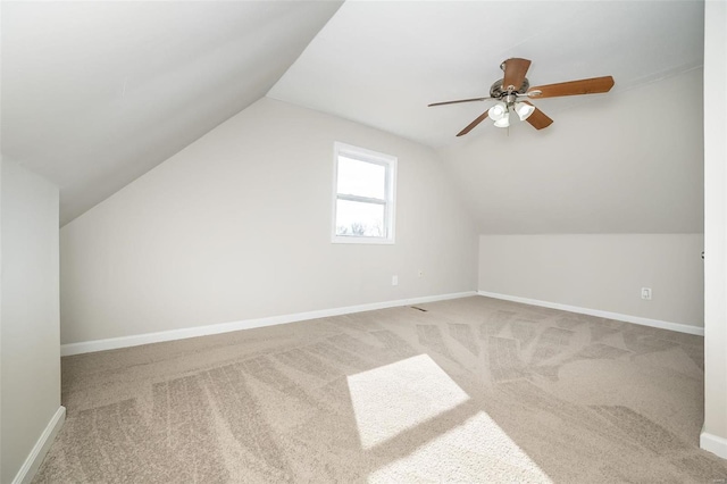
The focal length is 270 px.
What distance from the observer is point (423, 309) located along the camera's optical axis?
12.4ft

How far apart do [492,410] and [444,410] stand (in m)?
0.26

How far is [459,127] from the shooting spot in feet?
11.4

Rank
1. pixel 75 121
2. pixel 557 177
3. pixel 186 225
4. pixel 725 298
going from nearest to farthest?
pixel 75 121
pixel 725 298
pixel 186 225
pixel 557 177

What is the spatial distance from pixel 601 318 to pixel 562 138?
7.67 feet

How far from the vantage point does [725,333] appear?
1201 millimetres

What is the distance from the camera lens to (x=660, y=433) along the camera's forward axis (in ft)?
4.35

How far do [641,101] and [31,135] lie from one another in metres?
4.08

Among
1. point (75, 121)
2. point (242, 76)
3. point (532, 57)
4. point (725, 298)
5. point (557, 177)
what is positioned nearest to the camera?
point (75, 121)

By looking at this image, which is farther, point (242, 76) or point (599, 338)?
point (599, 338)

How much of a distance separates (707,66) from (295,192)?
9.80 feet

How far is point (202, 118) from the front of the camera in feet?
6.67

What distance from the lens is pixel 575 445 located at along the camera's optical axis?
4.07ft

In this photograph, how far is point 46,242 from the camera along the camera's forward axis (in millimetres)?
1168

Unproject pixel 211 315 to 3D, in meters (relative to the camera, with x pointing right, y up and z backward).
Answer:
(-1.44, -0.70, -2.62)

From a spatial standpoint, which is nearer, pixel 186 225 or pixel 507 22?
pixel 507 22

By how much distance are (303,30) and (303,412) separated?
2277 millimetres

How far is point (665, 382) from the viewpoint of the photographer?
6.00 feet

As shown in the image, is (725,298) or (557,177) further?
(557,177)

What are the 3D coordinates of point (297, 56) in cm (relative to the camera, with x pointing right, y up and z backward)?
(-53, 149, -221)

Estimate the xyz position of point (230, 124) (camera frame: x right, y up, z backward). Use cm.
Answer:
(-132, 116, -271)

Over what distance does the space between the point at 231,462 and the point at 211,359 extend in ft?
3.68

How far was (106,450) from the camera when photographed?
116cm
